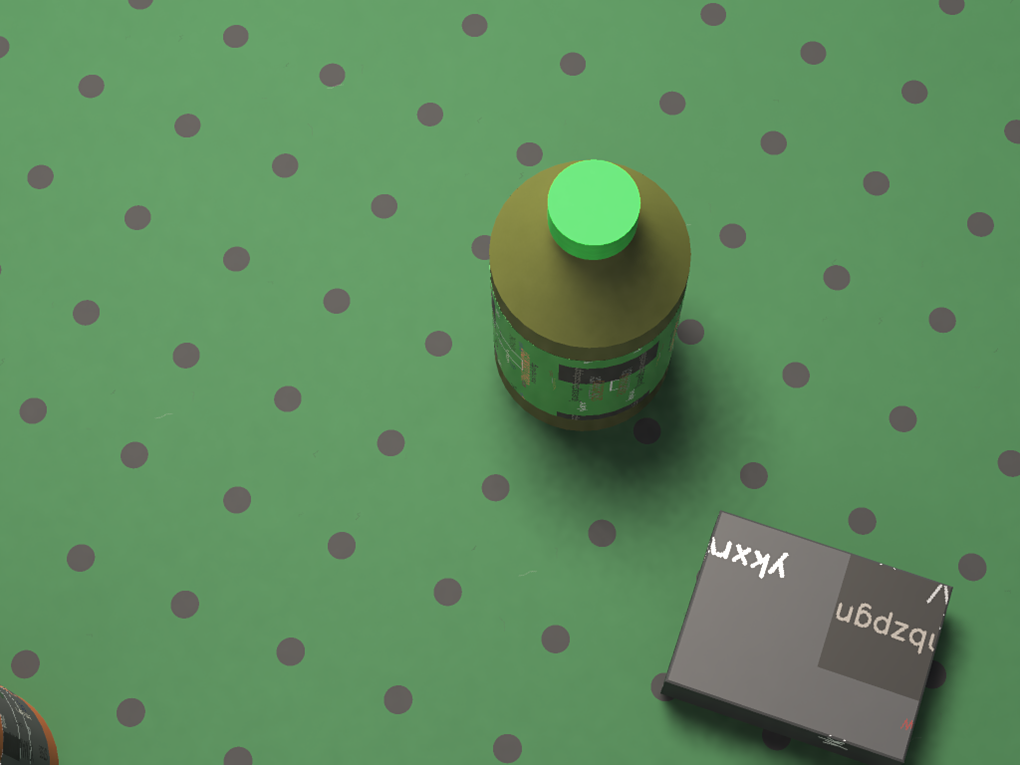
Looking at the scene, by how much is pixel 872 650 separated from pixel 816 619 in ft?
0.074

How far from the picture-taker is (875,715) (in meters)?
0.691

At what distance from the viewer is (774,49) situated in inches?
31.71

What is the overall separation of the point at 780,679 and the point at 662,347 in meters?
0.126

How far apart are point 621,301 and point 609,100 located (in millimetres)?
172

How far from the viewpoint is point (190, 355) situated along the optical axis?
767mm

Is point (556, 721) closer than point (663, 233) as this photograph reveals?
No

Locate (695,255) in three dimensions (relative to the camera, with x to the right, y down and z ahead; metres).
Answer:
(0.074, -0.051, 0.778)

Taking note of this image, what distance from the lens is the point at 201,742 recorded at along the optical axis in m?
0.720

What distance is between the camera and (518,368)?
715 mm

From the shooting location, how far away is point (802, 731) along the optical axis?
697 mm

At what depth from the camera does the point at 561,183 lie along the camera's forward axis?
24.86 inches

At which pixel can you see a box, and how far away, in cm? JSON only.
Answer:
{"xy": [808, 640], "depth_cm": 70.0}

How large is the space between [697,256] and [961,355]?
111mm

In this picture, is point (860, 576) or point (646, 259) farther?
point (860, 576)

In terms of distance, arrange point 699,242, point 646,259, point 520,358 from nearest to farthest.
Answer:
point 646,259 → point 520,358 → point 699,242

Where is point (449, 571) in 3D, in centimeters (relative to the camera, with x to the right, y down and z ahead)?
(-2.3, 7.2, 73.9)

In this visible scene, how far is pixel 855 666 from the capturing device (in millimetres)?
697
